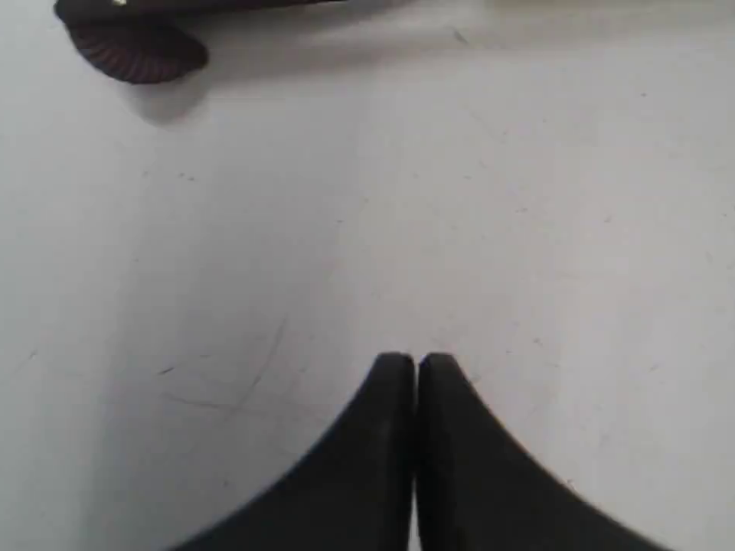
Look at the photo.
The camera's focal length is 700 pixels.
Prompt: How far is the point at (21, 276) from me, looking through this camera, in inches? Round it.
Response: 11 in, roughly.

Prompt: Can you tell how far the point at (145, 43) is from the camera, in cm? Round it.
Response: That's 27 cm.

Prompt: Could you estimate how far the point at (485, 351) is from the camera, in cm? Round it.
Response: The camera is 26 cm from the point at (485, 351).

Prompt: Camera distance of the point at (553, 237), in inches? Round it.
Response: It's roughly 10 in from the lens.

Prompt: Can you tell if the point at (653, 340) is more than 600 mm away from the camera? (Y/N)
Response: N

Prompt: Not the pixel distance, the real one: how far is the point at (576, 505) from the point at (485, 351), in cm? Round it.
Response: I'd say 19 cm.

